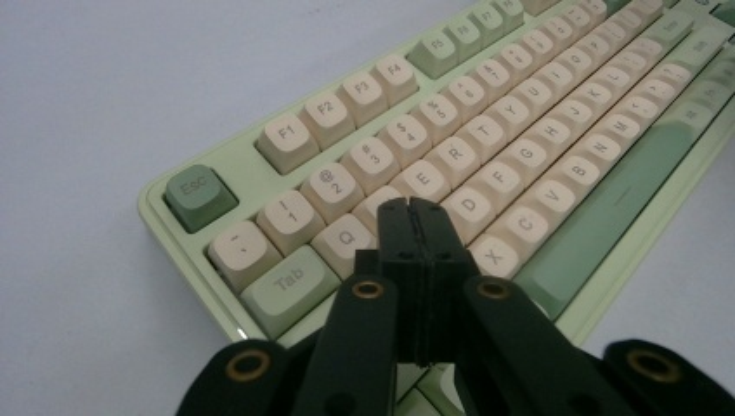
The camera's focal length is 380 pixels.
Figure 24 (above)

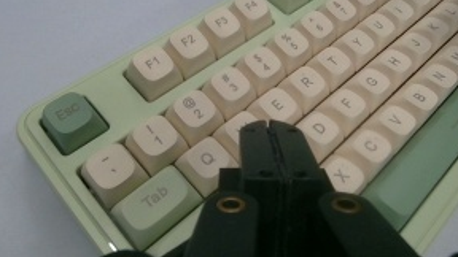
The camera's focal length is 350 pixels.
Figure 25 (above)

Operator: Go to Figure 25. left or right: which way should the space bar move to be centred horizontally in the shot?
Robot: Left.
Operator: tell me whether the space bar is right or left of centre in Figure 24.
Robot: Right.
